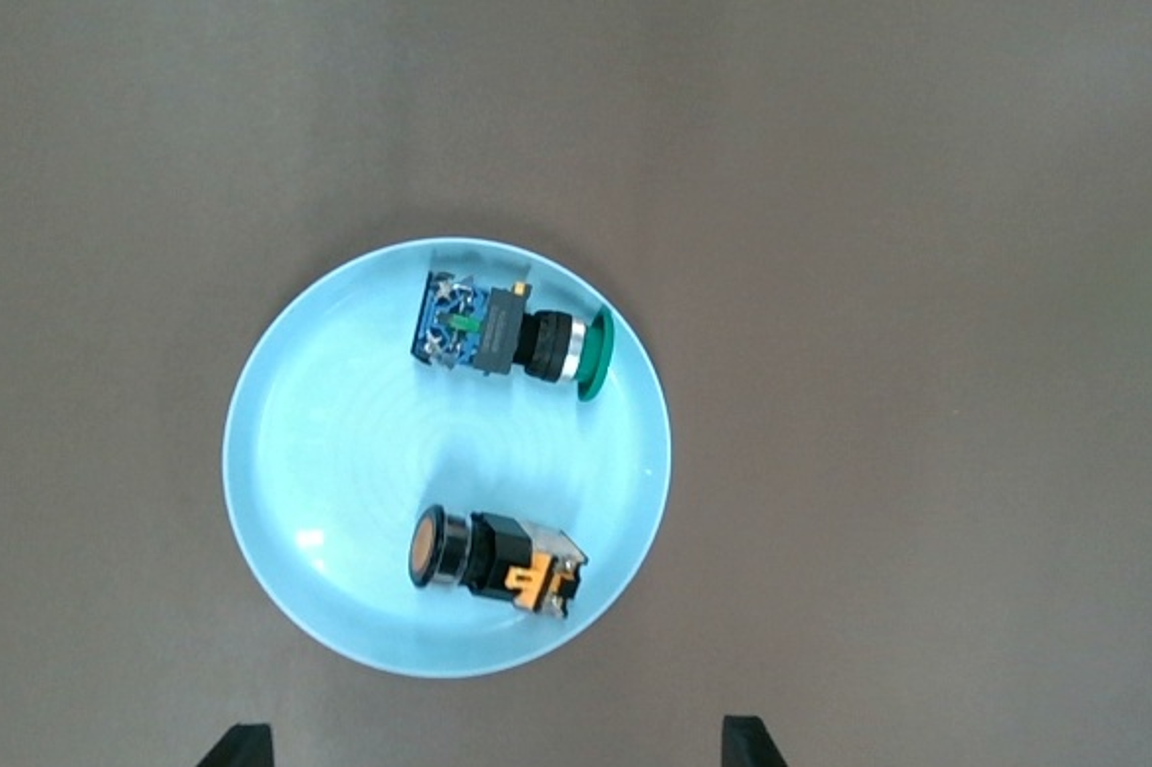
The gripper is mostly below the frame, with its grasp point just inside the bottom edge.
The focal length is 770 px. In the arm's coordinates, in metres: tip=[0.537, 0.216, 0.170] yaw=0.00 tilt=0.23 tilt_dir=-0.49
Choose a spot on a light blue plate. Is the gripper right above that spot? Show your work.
Light blue plate: pixel (350, 436)
Where the gripper would land: (451, 543)
Gap right in the image ≈ -0.038 m
Gap up in the image ≈ 0.038 m
Image right, in the arm's axes = (cos(yaw), sin(yaw)) = (cos(0.00), sin(0.00)) = (1.000, 0.000)
Image up, in the arm's axes = (-sin(yaw), cos(yaw)) = (0.000, 1.000)
Move = gap right · image right + gap up · image up = -0.038 · (1.000, 0.000) + 0.038 · (0.000, 1.000) = (-0.038, 0.038) m
Goal = tip + move = (0.537, 0.216) + (-0.038, 0.038) = (0.499, 0.254) m
Distance to move = √((-0.038)² + 0.038²) = 0.054 m
Lined up (within 0.02 m)? 0.054 ≥ 0.02, so no
